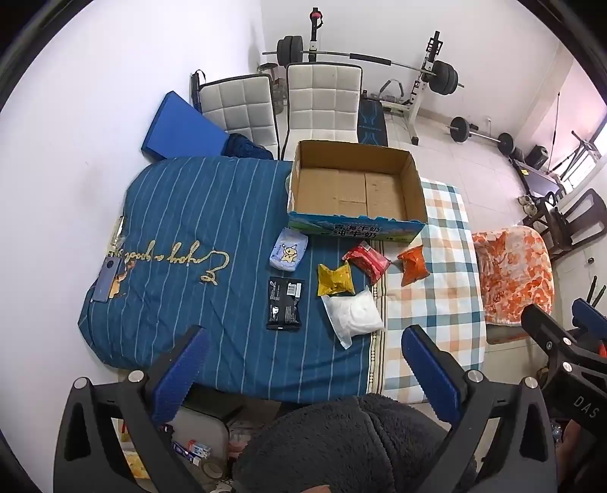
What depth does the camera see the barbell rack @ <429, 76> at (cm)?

Approx. 128.4cm

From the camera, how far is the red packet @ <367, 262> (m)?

Approx. 0.545m

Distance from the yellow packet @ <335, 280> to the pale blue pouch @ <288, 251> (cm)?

Approx. 12.9cm

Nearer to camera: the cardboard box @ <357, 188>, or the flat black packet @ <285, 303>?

The flat black packet

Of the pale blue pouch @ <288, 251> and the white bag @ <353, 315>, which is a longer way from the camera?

The pale blue pouch

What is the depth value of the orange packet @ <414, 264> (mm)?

Approx. 525mm

